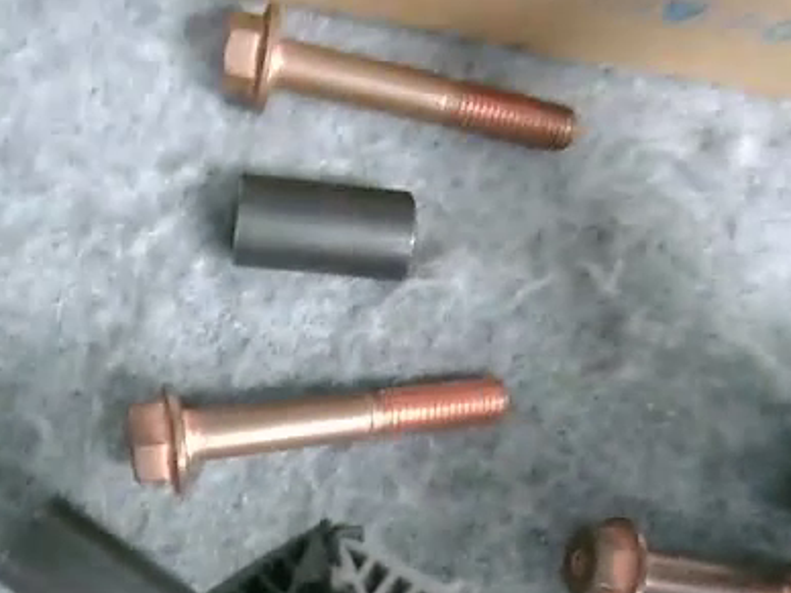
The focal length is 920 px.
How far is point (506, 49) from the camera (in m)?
0.193
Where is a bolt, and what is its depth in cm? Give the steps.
Pixel: (314, 422)
Opposite edges: (131, 451), (473, 375)
Span in the image = √((473 - 131)² + (451 - 375)²) = 350 px
Physical span ≈ 6.8 cm
Distance from the camera = focal length × physical span / span in the image = 920 × 6.8 / 350 = 17.9 cm
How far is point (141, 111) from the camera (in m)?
0.178
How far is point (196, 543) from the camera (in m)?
0.172
